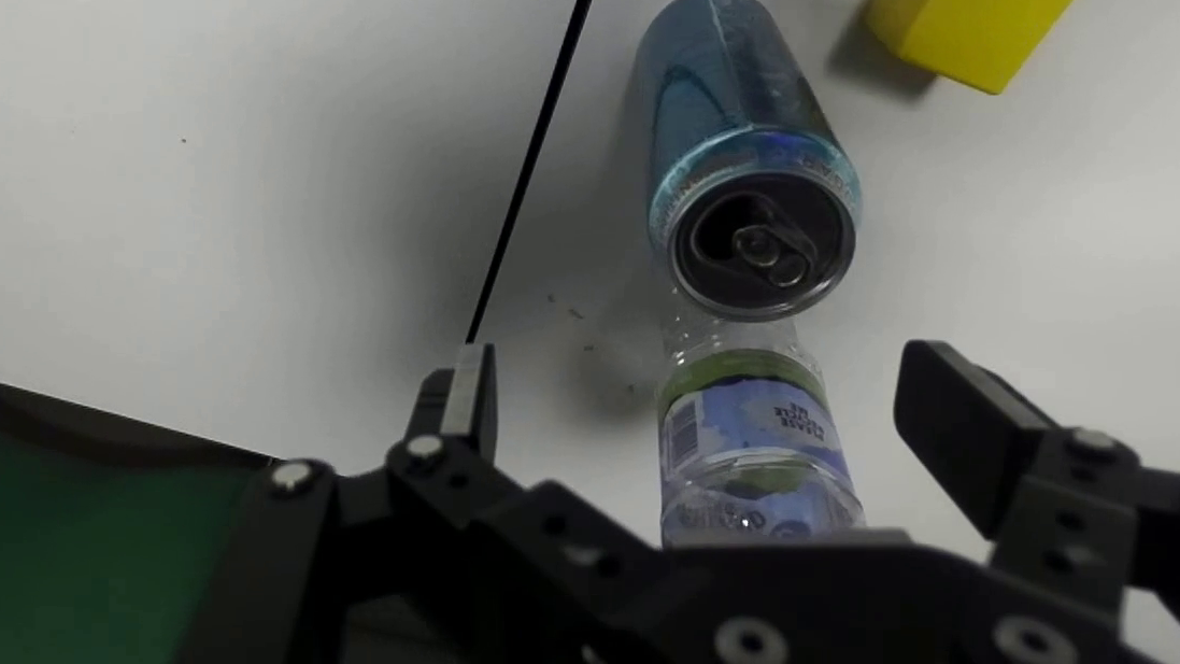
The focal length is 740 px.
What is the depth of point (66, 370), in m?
0.524
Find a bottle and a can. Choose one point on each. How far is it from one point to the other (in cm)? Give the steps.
Bottle: pixel (754, 468), depth ~ 25.8 cm
Can: pixel (754, 192), depth ~ 21.1 cm
Gap across the image ~ 9.3 cm
Depth gap = 25.8 - 21.1 = 4.7 cm
Straight-line distance = sqrt(gap across the image**2 + depth gap**2) = sqrt(9.3**2 + 4.7**2) = 10.4 cm
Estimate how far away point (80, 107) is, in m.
0.398
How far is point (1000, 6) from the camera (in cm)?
28.4
